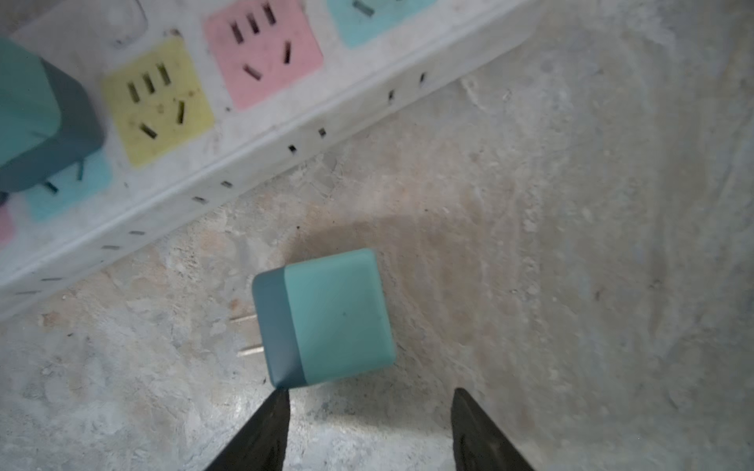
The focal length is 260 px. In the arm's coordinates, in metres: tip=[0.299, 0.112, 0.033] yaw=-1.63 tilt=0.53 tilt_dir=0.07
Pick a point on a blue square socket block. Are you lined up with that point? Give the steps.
Blue square socket block: at (318, 300)
Spot straight below the gripper: (371, 371)
Gap right in the image ~ -0.017 m
Gap up in the image ~ 0.033 m
Image right, in the arm's axes = (cos(yaw), sin(yaw)) = (cos(-1.63), sin(-1.63)) = (-0.059, -0.998)
Image up, in the arm's axes = (-sin(yaw), cos(yaw)) = (0.998, -0.059)
Move = gap right * image right + gap up * image up = -0.017 * (-0.059, -0.998) + 0.033 * (0.998, -0.059) = (0.034, 0.015) m
New position = tip + move = (0.299, 0.112) + (0.034, 0.015) = (0.333, 0.127) m
Length of the move = sqrt(0.034**2 + 0.015**2) = 0.037 m
Lined up (within 0.02 m)? 0.037 >= 0.02, so no
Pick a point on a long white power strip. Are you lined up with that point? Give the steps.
Long white power strip: at (370, 79)
Spot straight below the gripper: (371, 371)
Gap right in the image ~ 0.002 m
Gap up in the image ~ 0.105 m
Image right, in the arm's axes = (cos(yaw), sin(yaw)) = (cos(-1.63), sin(-1.63)) = (-0.059, -0.998)
Image up, in the arm's axes = (-sin(yaw), cos(yaw)) = (0.998, -0.059)
Move = gap right * image right + gap up * image up = 0.002 * (-0.059, -0.998) + 0.105 * (0.998, -0.059) = (0.105, -0.008) m
New position = tip + move = (0.299, 0.112) + (0.105, -0.008) = (0.404, 0.104) m
Length of the move = sqrt(0.105**2 + (-0.008)**2) = 0.105 m
Lined up (within 0.02 m)? 0.105 >= 0.02, so no
